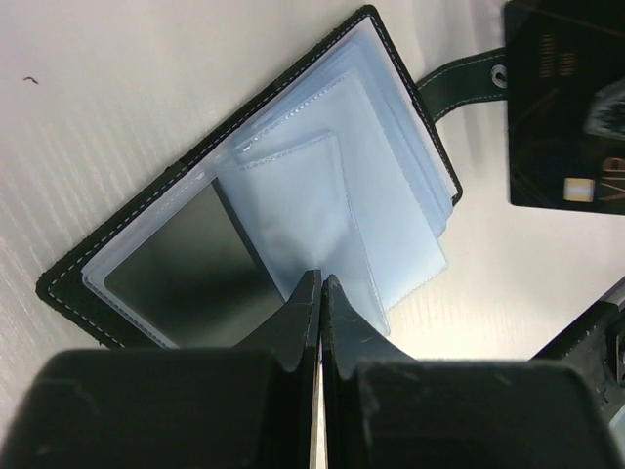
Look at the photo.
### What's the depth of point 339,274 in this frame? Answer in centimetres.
15 cm

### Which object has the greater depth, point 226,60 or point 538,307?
point 538,307

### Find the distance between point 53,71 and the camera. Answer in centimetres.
11 cm

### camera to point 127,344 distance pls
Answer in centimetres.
13 cm

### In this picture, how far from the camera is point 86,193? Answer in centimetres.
12 cm

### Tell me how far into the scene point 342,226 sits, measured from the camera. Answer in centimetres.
15 cm

